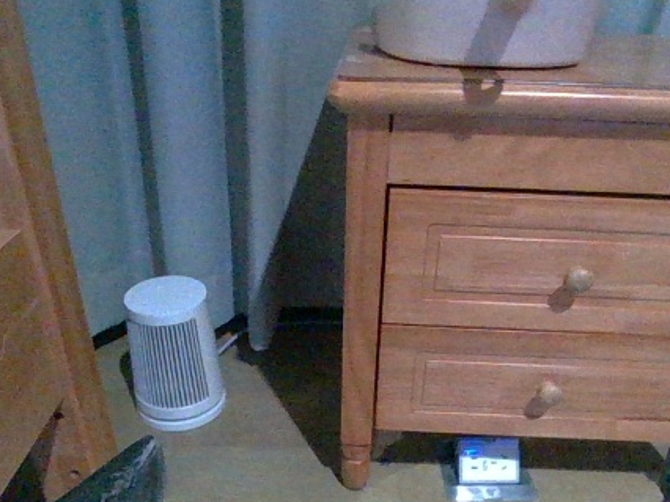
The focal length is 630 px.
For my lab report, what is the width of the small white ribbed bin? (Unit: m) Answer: About 0.114 m
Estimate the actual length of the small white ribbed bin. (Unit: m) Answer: About 0.217 m
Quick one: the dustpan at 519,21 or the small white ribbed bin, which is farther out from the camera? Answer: The small white ribbed bin
